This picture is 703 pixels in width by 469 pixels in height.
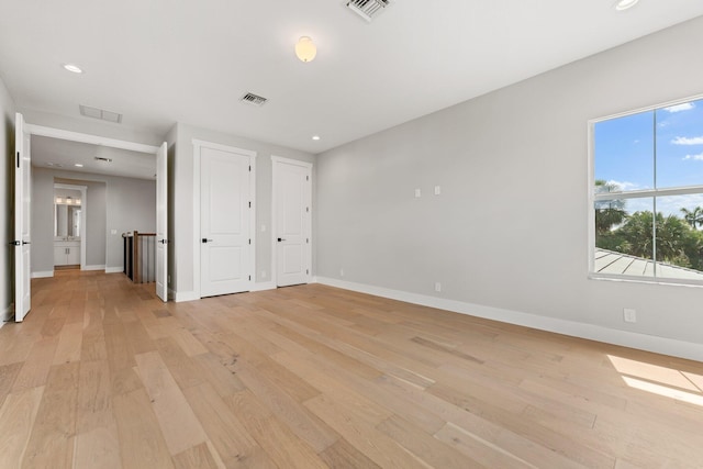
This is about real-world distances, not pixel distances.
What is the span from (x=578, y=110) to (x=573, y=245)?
1368mm

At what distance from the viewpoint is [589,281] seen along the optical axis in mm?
2816

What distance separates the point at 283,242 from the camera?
568cm

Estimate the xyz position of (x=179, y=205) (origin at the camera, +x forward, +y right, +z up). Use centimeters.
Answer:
(443, -267, 44)

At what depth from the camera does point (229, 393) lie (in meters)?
1.83

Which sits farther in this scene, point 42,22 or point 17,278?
point 17,278

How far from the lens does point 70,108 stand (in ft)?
12.6

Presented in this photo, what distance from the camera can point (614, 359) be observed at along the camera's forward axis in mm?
2369

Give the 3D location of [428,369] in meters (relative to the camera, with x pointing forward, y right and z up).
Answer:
(2.18, 0.59, -1.03)

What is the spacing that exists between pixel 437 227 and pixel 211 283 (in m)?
3.70

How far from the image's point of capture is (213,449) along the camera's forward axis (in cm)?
135

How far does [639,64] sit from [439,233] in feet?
8.20

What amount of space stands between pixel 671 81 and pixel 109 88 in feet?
18.6

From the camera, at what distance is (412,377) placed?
2.06m

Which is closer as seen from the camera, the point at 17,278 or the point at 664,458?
the point at 664,458

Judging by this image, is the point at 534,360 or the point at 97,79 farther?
the point at 97,79

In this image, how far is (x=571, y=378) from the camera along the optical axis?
206 cm

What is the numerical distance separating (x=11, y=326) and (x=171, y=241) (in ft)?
6.29

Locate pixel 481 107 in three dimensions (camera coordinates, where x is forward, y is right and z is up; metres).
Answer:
(3.59, 1.64, 1.60)

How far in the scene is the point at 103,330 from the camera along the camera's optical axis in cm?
305

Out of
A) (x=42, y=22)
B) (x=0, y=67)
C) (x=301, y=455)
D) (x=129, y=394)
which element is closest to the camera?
(x=301, y=455)

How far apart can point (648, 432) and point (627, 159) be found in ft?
7.90

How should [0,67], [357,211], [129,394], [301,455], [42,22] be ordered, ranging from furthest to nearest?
1. [357,211]
2. [0,67]
3. [42,22]
4. [129,394]
5. [301,455]
